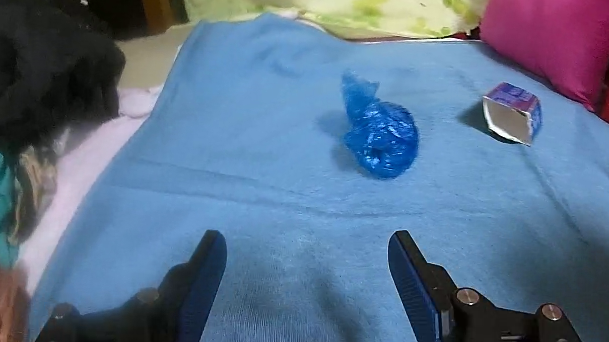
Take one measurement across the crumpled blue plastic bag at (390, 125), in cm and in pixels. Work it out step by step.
Physical size ≈ 6.3 cm
Opposite edges: (349, 126), (416, 125)
Apparent size = √((416 − 349)² + (126 − 125)²) = 67 px
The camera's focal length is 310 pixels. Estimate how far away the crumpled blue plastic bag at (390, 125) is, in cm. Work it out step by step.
Distance from the camera = focal length × physical size / apparent size = 310 × 6.3 / 67 = 29.1 cm
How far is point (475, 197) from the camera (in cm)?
25.1
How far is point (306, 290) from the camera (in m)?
0.208
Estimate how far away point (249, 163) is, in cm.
33.5
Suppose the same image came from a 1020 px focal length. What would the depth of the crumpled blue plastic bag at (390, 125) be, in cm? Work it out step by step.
Distance from the camera = focal length × physical size / apparent size = 1020 × 6.3 / 67 = 95.9 cm
